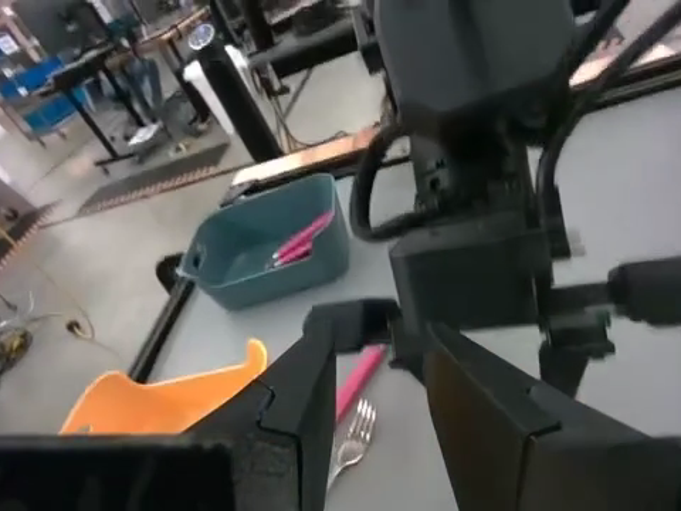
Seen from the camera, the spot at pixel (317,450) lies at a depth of 71 mm.
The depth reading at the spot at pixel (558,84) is 144 mm.
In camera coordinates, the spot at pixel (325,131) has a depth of 3137 mm.
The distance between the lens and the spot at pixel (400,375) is 410 mm.
